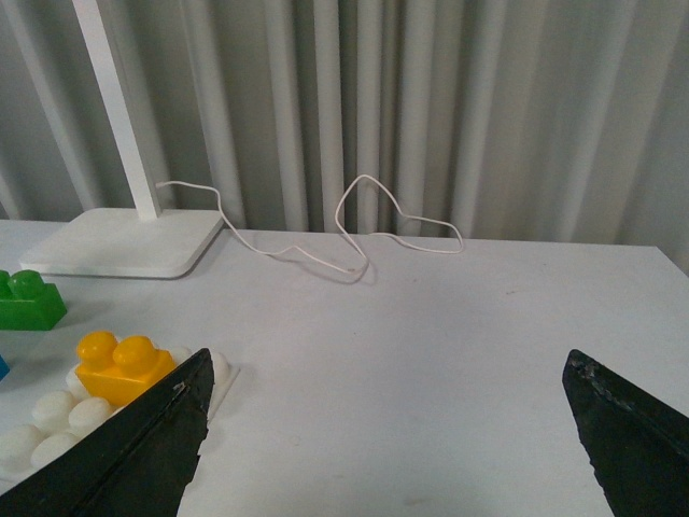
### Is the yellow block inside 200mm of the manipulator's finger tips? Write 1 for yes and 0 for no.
0

